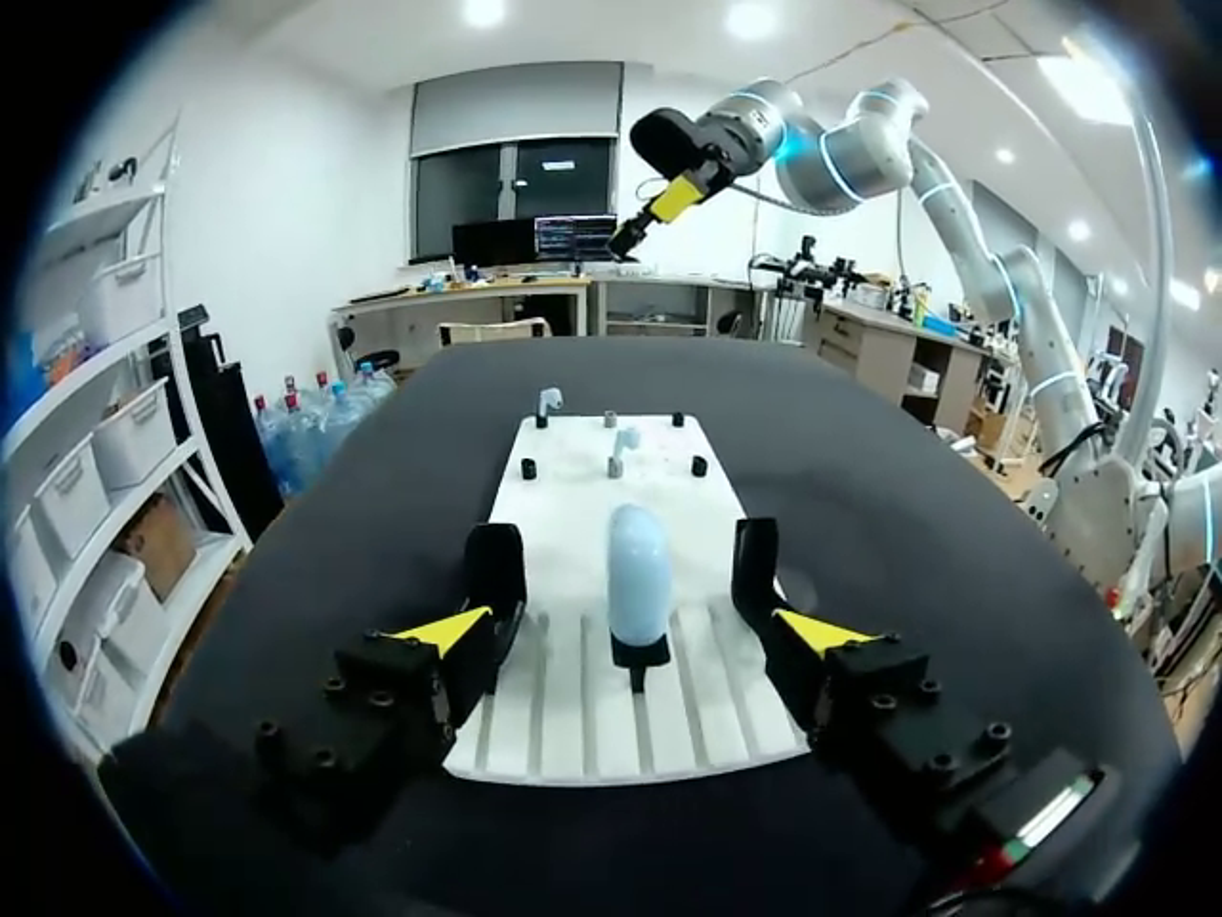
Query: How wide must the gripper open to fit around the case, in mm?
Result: 22
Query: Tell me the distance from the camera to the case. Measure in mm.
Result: 134
